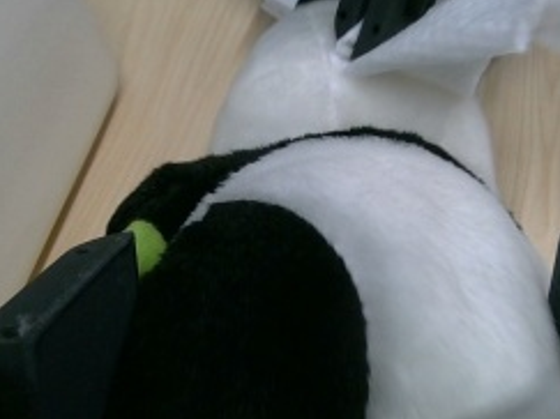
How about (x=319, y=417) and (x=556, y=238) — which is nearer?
(x=319, y=417)

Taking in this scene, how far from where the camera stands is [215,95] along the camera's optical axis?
331 mm

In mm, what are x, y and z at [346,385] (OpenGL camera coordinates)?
(12, -33, -91)

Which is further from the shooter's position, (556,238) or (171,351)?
(556,238)

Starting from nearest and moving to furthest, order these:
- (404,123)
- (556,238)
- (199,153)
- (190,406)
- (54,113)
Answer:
(190,406)
(404,123)
(556,238)
(54,113)
(199,153)

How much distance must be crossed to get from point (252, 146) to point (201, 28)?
24.0cm

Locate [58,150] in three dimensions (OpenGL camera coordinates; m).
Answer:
(-0.121, 0.032, -0.280)

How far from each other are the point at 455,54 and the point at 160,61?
261 mm

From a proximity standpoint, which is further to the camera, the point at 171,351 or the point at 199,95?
the point at 199,95

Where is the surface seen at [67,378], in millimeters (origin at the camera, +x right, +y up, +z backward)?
(-29, -23, -68)

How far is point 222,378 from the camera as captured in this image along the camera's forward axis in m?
0.08

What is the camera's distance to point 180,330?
8.4 cm

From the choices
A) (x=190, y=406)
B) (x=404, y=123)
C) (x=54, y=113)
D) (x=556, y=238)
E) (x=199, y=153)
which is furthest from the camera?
(x=199, y=153)

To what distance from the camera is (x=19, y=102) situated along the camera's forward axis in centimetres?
24.6

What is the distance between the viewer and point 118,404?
0.08m

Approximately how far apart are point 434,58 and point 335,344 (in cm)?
9.0

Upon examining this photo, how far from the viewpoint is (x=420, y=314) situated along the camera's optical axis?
0.10 meters

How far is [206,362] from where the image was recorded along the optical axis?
0.08m

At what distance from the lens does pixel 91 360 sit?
0.245 feet

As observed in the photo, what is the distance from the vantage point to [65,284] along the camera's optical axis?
0.240 feet

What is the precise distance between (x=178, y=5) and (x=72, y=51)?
0.423 feet

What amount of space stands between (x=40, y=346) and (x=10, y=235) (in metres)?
0.21

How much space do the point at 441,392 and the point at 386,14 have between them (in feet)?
0.36
